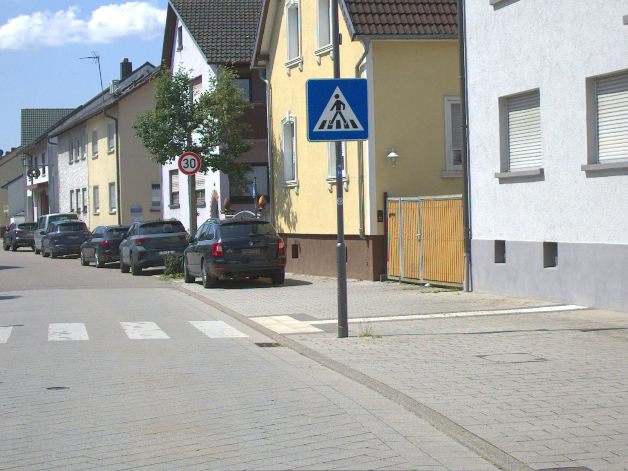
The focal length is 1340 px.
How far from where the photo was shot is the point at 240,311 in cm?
2158

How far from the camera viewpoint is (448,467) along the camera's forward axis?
794 cm

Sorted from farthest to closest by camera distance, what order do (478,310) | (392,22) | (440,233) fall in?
(392,22)
(440,233)
(478,310)

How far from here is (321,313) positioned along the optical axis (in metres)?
20.5

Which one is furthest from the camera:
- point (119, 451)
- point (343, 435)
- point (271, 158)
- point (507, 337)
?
point (271, 158)

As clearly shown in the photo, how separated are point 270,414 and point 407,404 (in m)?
1.23

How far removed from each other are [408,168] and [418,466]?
68.1ft

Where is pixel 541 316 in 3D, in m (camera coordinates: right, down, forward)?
(3.13, 1.11, 18.52)

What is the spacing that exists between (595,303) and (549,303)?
1.24 metres

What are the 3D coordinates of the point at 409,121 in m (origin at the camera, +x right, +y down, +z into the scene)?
(2.02, -2.40, 28.47)

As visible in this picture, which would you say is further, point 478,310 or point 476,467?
point 478,310

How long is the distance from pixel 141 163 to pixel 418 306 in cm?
3940

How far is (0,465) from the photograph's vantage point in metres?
8.18

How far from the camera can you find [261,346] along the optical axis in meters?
15.9

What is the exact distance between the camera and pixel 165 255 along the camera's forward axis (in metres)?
37.8

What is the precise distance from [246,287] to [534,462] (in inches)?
820

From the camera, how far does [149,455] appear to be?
842 cm

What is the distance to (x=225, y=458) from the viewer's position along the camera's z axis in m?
8.38

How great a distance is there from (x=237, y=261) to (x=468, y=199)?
201 inches

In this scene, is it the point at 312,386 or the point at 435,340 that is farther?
the point at 435,340

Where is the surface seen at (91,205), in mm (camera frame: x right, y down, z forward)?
(-11996, -1579, 72673)

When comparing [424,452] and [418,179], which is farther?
[418,179]

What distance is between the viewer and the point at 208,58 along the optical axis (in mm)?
44587
